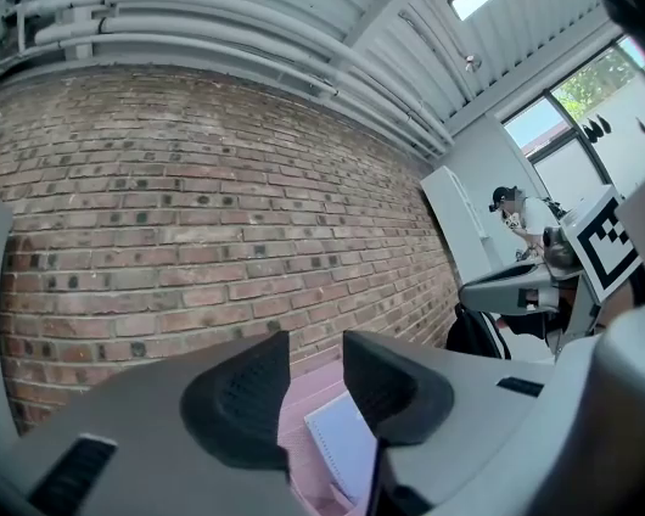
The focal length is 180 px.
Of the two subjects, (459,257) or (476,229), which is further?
(459,257)

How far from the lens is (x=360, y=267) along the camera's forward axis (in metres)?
0.787

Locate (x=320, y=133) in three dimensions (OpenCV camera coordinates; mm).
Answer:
(-10, -762, 978)

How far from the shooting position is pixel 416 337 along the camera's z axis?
33.66 inches

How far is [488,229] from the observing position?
179.2 centimetres

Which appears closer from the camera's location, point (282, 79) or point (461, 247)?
point (282, 79)

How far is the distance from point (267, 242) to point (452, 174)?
1667mm

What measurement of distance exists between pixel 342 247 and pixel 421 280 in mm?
611

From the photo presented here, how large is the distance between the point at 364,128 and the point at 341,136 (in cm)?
51.6

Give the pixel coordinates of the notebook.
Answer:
(342, 446)

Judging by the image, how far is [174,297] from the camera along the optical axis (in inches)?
15.54

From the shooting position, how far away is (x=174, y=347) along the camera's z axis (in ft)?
1.184

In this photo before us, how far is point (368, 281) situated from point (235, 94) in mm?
1179

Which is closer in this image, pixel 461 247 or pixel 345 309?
pixel 345 309

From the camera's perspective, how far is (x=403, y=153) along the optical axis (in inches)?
67.75

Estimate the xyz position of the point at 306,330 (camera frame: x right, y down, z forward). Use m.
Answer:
(-0.052, 0.231, 0.567)

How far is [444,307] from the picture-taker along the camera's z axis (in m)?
1.116

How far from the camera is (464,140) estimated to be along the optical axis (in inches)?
71.69
